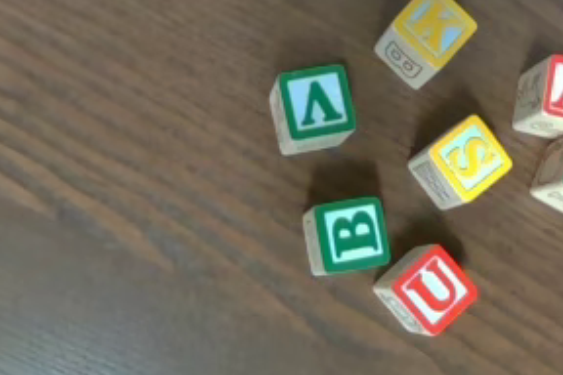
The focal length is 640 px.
Is the green block at (345, 223) less than 60mm in width? (yes/no) yes
Does the red-bordered cube at (427, 291) exceed the width that fits between gripper fingers opened to 20mm? (yes/no) yes
On the screen, to get to the wooden block at (427, 34), which vertical direction does the green block at (345, 223) need to take? up
Horizontal centring check: should the wooden block at (427, 34) move left or right, with the camera held still? left
To put the red-bordered cube at (427, 291) at the wooden block at (427, 34), which way in the frame must it move? Answer with up or down. up
